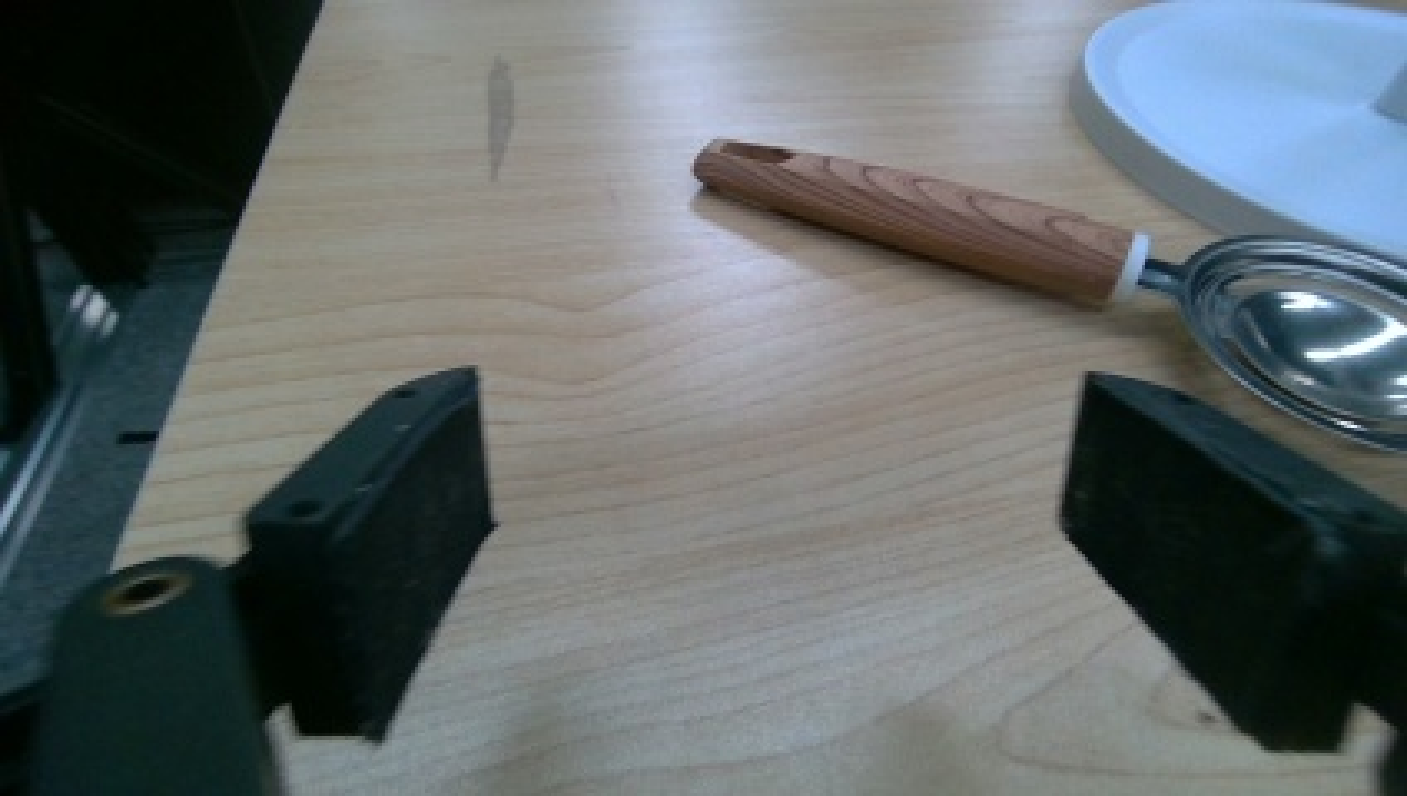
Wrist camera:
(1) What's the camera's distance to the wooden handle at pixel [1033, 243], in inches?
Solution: 7.0 in
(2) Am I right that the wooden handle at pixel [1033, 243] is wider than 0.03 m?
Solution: nope
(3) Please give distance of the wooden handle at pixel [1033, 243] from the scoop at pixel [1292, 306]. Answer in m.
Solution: 0.062 m
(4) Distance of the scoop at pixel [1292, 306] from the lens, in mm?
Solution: 171 mm
